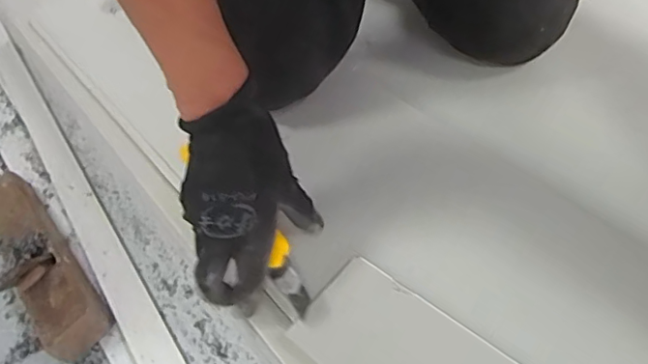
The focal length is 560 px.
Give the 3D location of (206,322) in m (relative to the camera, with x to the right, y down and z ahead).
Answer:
(-0.118, 0.139, 0.562)

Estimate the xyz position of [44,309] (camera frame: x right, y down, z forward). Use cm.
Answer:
(-27.8, 12.6, 55.0)

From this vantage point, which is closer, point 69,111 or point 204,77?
point 204,77

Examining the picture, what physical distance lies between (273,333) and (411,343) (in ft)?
0.355

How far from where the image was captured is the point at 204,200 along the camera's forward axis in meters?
0.393

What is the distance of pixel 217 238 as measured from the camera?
39.2cm

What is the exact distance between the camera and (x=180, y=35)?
36.1 cm

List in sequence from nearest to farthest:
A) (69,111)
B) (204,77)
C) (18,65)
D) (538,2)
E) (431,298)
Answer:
1. (204,77)
2. (431,298)
3. (538,2)
4. (69,111)
5. (18,65)

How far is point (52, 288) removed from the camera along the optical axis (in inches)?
22.21

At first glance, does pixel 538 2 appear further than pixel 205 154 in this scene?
Yes

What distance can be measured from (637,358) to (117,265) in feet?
1.618

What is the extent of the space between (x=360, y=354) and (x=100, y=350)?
313mm

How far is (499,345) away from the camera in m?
0.387

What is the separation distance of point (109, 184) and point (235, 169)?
14.78 inches

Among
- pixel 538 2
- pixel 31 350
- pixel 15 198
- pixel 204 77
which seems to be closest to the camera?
pixel 204 77

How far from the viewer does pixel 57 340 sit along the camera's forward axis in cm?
53.1

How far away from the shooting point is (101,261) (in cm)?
62.1

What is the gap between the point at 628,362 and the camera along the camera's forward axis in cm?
37.2

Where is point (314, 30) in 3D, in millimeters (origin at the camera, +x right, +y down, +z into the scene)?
(-9, -141, 503)

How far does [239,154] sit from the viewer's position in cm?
39.1

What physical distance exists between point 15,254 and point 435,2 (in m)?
0.510

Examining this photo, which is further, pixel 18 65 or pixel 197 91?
pixel 18 65

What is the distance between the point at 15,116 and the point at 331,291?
654 mm
